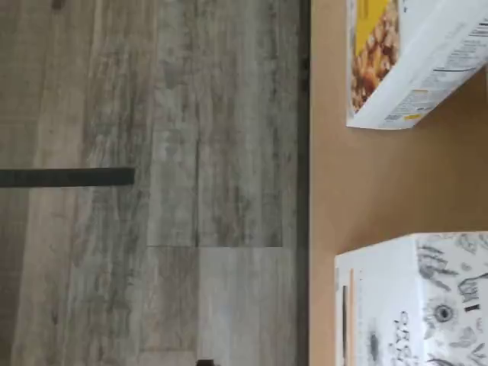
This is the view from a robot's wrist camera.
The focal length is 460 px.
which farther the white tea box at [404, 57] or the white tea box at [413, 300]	The white tea box at [404, 57].
